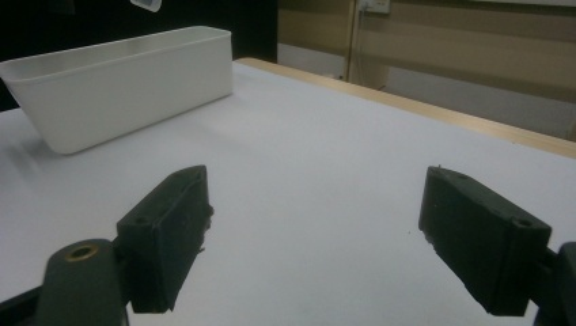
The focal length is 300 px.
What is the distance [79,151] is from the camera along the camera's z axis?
35.3cm

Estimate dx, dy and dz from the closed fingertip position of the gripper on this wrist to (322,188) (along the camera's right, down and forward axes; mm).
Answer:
(27, 19, 185)

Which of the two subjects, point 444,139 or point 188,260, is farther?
point 444,139

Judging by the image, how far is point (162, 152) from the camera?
350 mm

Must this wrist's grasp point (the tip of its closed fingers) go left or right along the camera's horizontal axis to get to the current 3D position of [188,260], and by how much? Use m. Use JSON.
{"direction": "left", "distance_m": 0.036}

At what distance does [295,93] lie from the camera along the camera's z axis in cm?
49.3

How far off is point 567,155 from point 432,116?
17.0 cm

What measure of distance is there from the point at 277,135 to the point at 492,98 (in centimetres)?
138.3

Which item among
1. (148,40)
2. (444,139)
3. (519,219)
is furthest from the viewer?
(148,40)

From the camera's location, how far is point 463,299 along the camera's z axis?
201 millimetres

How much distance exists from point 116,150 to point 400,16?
4.787 feet

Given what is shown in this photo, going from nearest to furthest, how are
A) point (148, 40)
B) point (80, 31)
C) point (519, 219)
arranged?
point (519, 219), point (148, 40), point (80, 31)

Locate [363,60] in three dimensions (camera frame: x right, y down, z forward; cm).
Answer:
(41.9, -56.6, 162.7)

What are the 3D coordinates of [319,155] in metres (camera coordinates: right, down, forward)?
(0.038, -0.008, 0.345)

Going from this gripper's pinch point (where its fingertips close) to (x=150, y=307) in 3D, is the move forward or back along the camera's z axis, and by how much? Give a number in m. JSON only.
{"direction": "back", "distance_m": 0.044}

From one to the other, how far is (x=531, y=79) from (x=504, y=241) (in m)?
1.544

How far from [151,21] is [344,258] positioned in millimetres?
1094

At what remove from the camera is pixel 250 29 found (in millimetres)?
1383

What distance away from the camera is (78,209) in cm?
27.4

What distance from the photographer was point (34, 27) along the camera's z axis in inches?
30.67

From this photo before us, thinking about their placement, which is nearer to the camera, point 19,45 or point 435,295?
point 435,295

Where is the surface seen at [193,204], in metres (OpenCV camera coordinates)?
(-0.026, 0.012, 0.082)

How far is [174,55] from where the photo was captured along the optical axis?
386 millimetres

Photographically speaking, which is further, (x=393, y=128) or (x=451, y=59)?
(x=451, y=59)

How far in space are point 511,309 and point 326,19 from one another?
179.3 cm

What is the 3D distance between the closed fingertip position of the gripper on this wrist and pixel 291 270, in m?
0.132

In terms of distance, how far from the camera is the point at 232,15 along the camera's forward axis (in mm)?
1274
